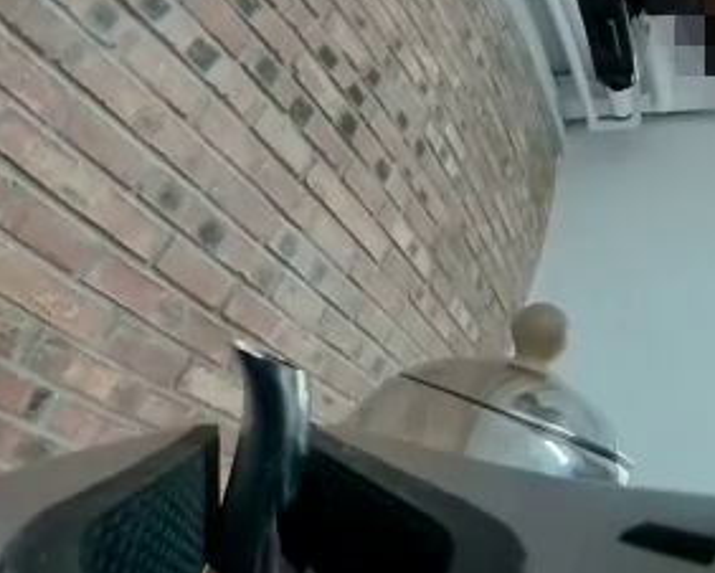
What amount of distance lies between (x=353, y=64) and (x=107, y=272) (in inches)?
20.43

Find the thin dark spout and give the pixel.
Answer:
(267,409)

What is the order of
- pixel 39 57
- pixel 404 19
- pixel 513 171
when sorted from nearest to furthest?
pixel 39 57 < pixel 404 19 < pixel 513 171

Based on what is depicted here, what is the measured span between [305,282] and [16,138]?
43.9cm

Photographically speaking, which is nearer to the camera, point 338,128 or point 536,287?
point 338,128

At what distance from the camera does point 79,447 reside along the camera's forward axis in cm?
36.5

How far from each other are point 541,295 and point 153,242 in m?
1.34

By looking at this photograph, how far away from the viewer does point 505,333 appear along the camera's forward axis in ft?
4.22

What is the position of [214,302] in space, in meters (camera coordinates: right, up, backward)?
(-0.185, -0.024, -0.476)

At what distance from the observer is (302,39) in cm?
51.2

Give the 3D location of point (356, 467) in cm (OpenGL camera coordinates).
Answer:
(0.1, -4.3, -8.9)

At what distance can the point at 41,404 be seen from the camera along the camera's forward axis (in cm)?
32.7

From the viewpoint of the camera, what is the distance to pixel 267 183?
1.667 ft

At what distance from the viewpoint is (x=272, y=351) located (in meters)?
0.56

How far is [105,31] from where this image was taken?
12.01 inches

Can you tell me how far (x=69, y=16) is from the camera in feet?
0.89

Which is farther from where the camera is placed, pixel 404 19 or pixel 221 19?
pixel 404 19

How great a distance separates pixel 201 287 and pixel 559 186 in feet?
5.14
